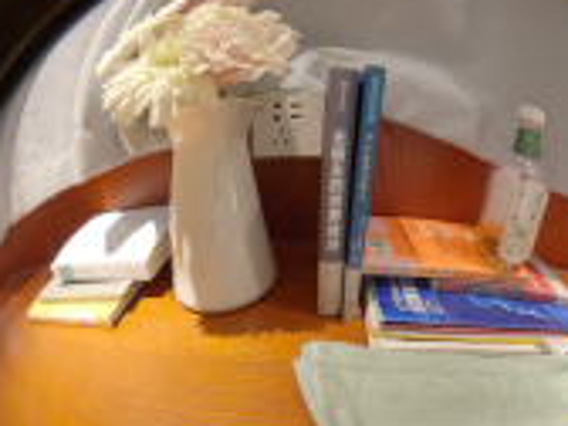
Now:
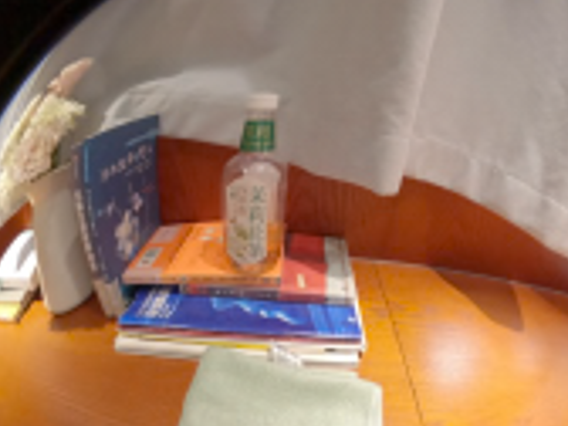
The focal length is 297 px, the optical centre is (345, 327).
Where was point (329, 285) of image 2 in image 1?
[553, 287]
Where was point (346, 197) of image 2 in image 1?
hidden
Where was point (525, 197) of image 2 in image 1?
out of view
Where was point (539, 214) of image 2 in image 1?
out of view
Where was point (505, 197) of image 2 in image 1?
out of view
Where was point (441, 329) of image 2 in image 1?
out of view
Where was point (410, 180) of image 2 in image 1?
out of view
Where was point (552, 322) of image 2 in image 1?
out of view
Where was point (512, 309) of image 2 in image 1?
out of view
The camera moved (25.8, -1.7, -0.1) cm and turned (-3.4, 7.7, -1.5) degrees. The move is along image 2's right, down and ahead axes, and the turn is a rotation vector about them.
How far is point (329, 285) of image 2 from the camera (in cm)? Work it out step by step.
In image 1: (553, 287)
Lens distortion: too large to triangulate
Depth: about 36.1 cm
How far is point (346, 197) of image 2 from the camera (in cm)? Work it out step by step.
In image 1: hidden, so can't triangulate
Depth: about 41.9 cm
